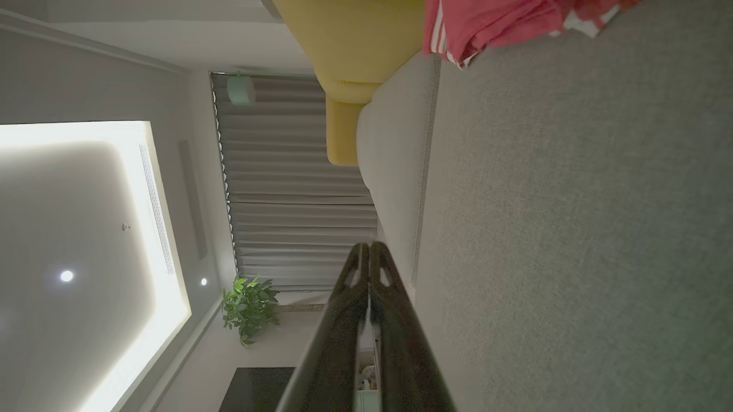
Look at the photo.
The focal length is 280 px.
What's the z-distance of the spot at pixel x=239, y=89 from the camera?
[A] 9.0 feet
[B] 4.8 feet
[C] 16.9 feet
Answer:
[A]
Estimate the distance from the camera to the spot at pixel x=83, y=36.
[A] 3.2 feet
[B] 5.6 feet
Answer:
[B]
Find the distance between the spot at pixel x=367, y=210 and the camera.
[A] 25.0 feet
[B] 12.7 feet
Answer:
[B]
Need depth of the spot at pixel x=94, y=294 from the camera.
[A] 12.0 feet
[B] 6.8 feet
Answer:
[B]
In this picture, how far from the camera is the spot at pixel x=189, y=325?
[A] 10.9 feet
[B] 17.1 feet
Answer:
[A]
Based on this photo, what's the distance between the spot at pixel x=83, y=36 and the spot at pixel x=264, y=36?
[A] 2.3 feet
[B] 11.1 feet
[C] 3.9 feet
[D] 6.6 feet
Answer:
[C]
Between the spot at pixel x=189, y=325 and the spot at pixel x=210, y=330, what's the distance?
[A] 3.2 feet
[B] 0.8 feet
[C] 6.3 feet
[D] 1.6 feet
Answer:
[B]
